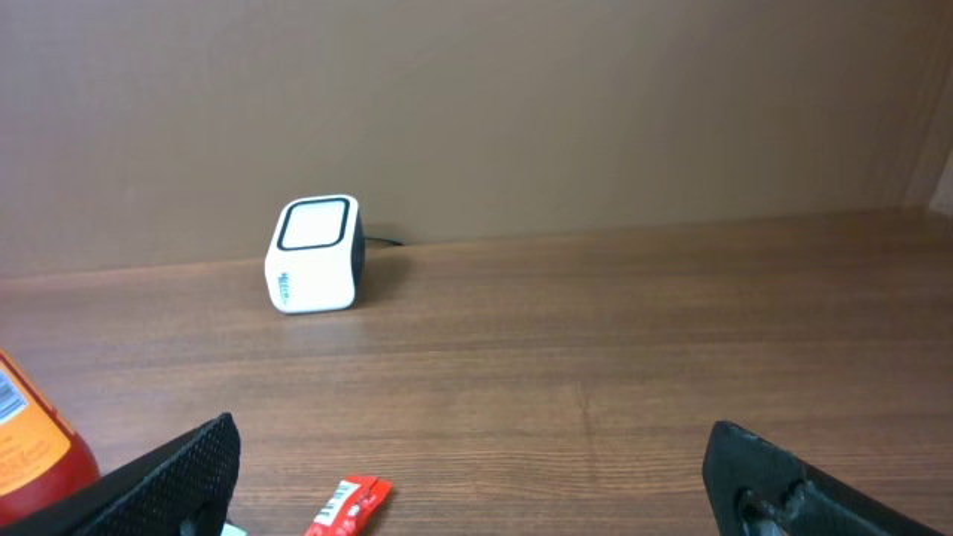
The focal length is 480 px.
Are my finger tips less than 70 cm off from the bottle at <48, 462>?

Yes.

